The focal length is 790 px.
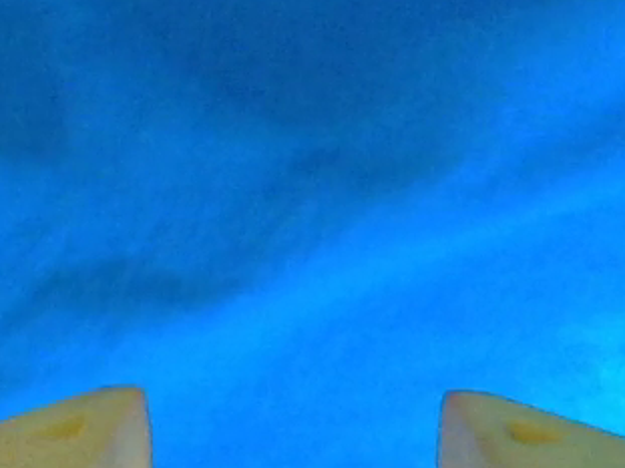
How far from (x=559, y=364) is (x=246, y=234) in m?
0.064

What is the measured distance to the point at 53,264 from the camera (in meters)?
0.122

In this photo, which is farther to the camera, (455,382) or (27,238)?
(455,382)

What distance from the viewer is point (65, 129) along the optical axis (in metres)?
0.115

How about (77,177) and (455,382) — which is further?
(455,382)

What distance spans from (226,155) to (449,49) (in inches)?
1.51

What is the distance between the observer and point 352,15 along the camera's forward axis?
116 millimetres

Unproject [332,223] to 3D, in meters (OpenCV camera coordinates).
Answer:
(0.003, -0.002, 0.126)

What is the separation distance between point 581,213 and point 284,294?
0.052 m

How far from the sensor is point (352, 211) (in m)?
0.126

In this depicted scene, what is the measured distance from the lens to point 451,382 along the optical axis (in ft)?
0.476

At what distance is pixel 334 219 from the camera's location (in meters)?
0.126

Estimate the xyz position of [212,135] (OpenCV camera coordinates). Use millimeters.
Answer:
(-15, -15, 118)

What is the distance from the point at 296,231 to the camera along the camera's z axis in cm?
12.6

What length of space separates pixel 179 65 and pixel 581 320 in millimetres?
84

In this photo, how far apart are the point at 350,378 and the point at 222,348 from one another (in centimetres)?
2.4

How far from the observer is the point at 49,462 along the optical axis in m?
0.073

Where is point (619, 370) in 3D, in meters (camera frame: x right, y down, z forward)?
(0.057, 0.025, 0.150)

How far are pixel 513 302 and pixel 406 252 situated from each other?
0.023m

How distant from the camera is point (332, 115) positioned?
121mm
